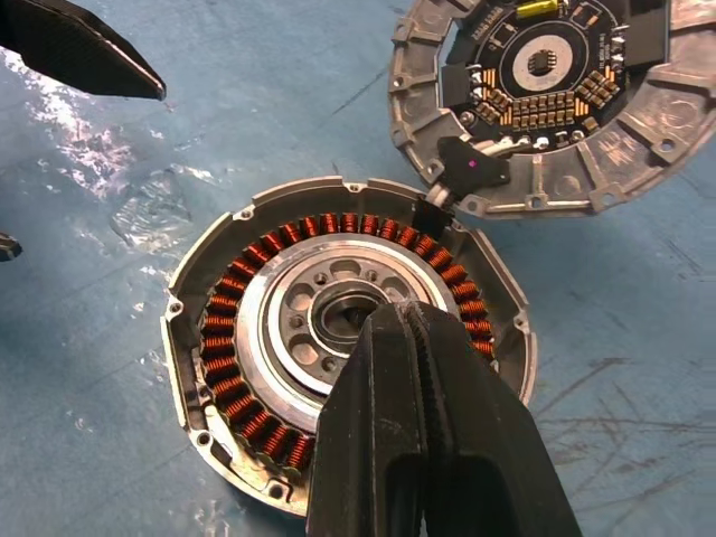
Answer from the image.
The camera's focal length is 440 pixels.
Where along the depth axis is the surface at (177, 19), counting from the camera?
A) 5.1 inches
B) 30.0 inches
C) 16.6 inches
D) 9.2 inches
D) 9.2 inches
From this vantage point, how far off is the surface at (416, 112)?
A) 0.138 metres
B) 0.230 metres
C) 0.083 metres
A) 0.138 metres
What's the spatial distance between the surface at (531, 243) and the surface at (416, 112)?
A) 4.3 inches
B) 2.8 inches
B) 2.8 inches
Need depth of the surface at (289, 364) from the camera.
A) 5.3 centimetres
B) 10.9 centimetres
B) 10.9 centimetres
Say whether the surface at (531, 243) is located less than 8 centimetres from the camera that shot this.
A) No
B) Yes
A) No
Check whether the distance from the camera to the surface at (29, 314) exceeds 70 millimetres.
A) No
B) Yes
B) Yes
